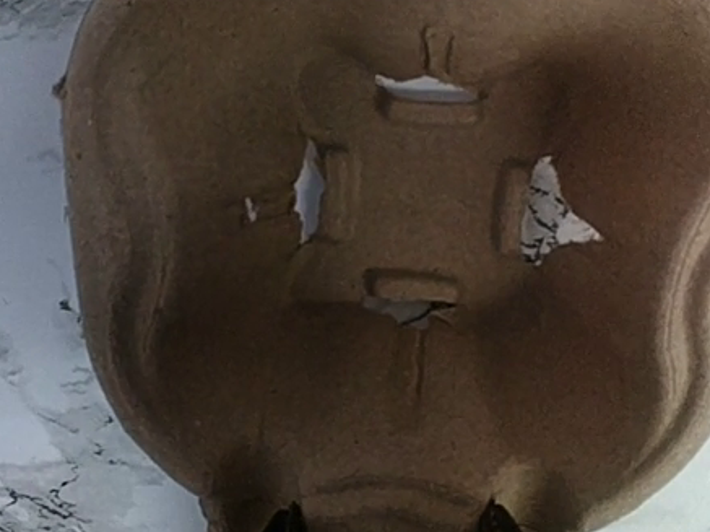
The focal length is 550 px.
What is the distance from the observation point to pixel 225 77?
75mm

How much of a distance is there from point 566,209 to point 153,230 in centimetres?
7.9

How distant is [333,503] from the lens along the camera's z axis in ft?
0.276

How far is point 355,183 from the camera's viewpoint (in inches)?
4.18

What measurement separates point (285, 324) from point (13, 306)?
0.087m

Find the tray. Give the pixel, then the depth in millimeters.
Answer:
(426,90), 99 millimeters

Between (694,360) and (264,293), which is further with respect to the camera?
(264,293)

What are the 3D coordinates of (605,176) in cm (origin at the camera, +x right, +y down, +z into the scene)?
(4.3, -1.5, 8.6)

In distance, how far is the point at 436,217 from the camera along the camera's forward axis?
0.353 ft

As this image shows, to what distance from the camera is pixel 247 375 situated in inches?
3.78

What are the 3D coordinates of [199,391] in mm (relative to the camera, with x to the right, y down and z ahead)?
(-26, 21, 87)

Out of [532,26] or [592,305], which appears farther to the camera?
[592,305]

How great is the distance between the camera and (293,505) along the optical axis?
0.087 metres

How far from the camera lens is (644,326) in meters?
0.075

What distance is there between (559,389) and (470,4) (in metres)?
0.067

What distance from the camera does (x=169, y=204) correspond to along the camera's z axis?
75 mm

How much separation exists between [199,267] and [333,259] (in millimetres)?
35

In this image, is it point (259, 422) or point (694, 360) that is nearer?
point (694, 360)
